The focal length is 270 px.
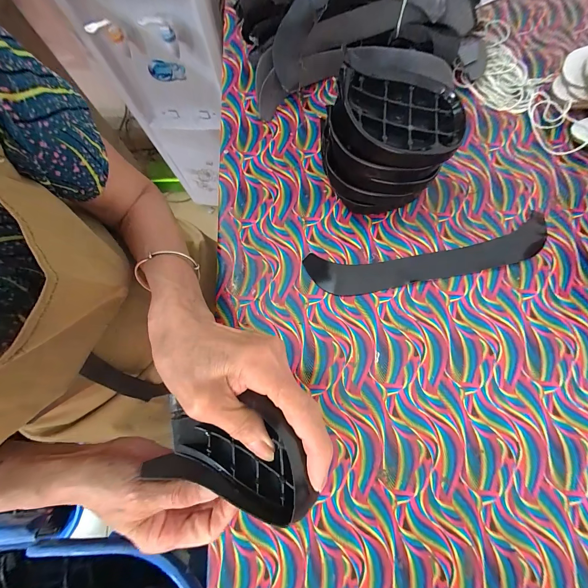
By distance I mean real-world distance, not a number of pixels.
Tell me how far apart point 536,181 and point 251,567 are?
21.45 inches

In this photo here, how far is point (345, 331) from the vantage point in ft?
1.019

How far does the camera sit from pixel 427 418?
0.934ft

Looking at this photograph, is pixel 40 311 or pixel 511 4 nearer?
pixel 40 311

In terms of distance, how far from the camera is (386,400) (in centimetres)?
29.1

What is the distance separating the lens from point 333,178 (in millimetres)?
294

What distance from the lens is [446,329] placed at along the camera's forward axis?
1.013ft

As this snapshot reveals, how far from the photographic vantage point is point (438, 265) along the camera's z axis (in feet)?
1.057

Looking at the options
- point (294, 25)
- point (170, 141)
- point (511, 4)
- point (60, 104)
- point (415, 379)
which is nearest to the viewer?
point (60, 104)

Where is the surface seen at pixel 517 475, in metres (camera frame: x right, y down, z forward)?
(0.221, 0.180, 0.271)

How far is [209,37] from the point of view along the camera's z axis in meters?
0.546

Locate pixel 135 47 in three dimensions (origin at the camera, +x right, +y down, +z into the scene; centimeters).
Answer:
(-33.8, -52.7, 58.4)

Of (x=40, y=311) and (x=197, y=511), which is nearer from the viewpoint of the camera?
(x=40, y=311)

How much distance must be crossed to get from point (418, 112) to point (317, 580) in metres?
0.452

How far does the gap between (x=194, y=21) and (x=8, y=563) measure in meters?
0.954

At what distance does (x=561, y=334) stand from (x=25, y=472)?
0.552 m

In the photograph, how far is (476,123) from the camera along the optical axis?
37.1 cm

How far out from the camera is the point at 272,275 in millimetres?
330

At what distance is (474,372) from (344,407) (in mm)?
145

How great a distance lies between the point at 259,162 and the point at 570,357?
430mm

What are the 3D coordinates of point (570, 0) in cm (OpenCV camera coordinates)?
(45.2, -47.9, 44.7)

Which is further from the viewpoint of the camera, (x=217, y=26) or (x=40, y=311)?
(x=217, y=26)

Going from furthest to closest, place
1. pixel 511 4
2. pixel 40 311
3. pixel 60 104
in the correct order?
pixel 511 4, pixel 60 104, pixel 40 311
